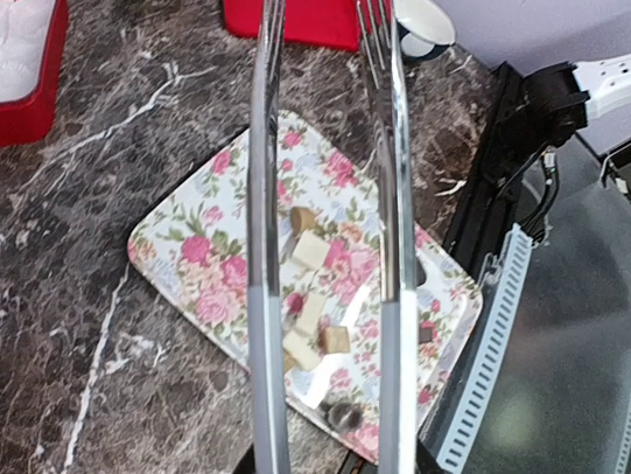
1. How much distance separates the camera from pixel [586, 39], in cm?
Pixel [586, 39] sits about 51.3 centimeters away.
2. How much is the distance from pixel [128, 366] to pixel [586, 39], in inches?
roughly 30.7 inches
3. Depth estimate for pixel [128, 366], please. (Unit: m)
0.273 meters, roughly.
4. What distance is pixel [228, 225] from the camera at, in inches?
Roughly 13.3 inches.
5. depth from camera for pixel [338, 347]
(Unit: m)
I'd say 0.318 meters.
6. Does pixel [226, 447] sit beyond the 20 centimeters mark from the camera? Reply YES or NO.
YES
